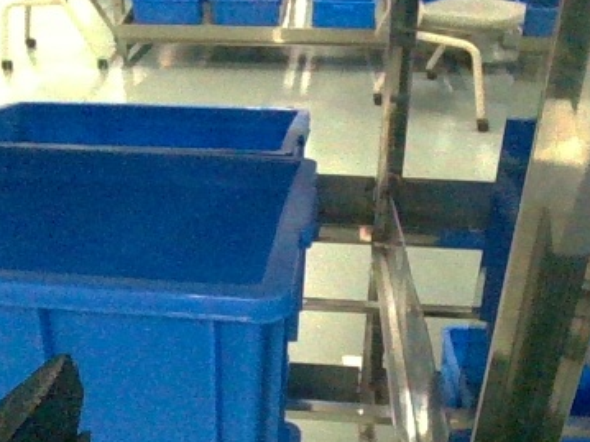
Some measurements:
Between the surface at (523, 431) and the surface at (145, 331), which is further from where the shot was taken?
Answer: surface at (145, 331)
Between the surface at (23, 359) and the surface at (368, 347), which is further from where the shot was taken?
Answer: surface at (368, 347)
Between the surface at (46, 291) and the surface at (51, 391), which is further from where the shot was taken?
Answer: surface at (46, 291)
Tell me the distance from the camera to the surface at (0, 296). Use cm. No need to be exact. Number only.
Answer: 36
